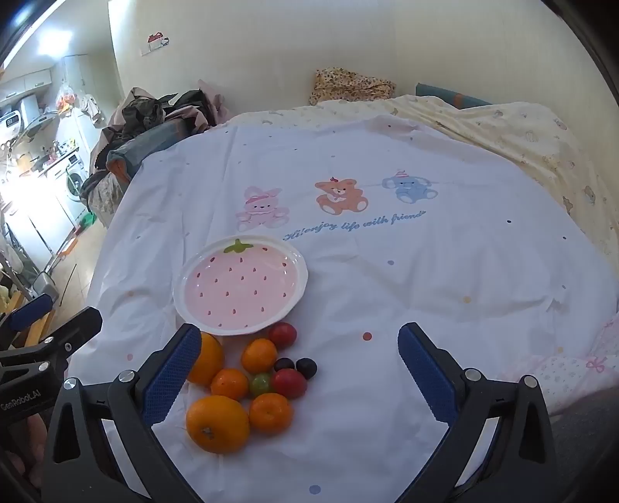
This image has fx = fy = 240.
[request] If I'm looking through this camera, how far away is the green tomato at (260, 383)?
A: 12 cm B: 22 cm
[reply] B: 22 cm
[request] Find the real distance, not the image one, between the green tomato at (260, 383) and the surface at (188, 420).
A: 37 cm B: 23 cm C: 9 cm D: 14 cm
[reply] C: 9 cm
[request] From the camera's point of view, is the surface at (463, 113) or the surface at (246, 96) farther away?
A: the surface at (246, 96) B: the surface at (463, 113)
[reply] A: the surface at (246, 96)
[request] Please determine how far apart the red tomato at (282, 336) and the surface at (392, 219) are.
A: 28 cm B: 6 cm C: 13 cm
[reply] A: 28 cm
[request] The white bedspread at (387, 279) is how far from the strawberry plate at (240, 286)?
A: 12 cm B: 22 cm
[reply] B: 22 cm
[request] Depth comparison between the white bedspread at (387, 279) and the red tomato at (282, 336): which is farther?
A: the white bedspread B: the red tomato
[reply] A: the white bedspread
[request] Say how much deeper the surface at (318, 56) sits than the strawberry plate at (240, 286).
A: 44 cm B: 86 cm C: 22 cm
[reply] B: 86 cm
